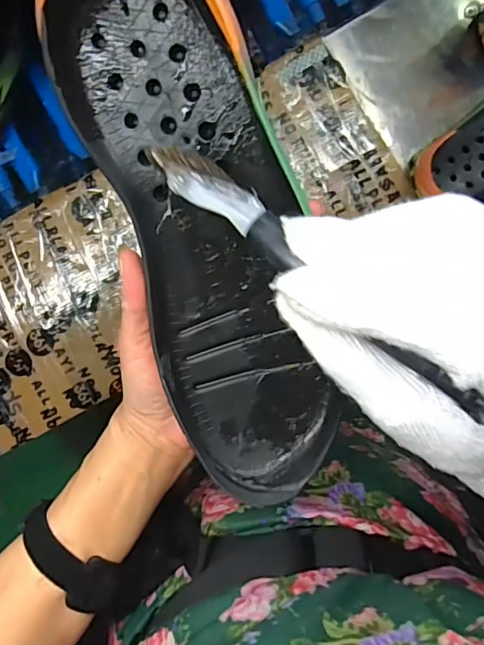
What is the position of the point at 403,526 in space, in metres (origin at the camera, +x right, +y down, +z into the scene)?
(0.104, 0.133, 0.365)

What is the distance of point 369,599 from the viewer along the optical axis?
0.280m

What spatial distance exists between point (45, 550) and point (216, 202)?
0.828 ft

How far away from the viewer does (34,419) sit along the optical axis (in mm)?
608

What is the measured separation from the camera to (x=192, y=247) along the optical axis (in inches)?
10.30

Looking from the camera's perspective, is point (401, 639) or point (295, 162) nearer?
point (401, 639)

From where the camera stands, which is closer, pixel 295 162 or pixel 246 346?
pixel 246 346

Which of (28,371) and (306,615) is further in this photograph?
(28,371)

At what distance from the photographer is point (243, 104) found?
9.13 inches

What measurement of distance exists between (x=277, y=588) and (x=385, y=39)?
552mm

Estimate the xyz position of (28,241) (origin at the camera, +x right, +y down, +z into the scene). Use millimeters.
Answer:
(-252, -96, 573)

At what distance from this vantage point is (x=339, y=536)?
355 millimetres

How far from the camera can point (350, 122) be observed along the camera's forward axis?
0.569 m

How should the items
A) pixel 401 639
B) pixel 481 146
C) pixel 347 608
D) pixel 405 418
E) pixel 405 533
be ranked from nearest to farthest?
1. pixel 405 418
2. pixel 401 639
3. pixel 347 608
4. pixel 405 533
5. pixel 481 146

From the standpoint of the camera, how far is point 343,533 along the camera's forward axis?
355 millimetres

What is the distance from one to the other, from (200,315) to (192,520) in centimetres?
19.2

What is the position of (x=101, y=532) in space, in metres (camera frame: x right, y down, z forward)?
(-0.088, 0.129, 0.319)

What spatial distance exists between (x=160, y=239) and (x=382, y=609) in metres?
0.213

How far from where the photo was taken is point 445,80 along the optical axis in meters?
0.571

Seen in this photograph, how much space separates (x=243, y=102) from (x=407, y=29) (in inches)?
17.31

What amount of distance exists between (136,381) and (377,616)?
0.166 m

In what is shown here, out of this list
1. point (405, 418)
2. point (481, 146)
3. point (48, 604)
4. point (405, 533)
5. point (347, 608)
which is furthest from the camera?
point (481, 146)

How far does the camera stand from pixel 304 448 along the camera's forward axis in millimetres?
291
